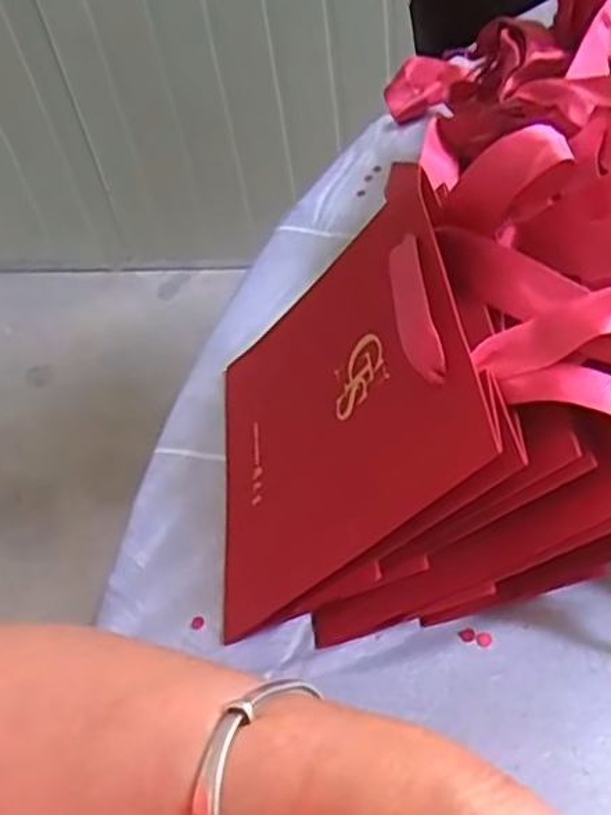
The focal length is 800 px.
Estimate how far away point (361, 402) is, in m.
0.289
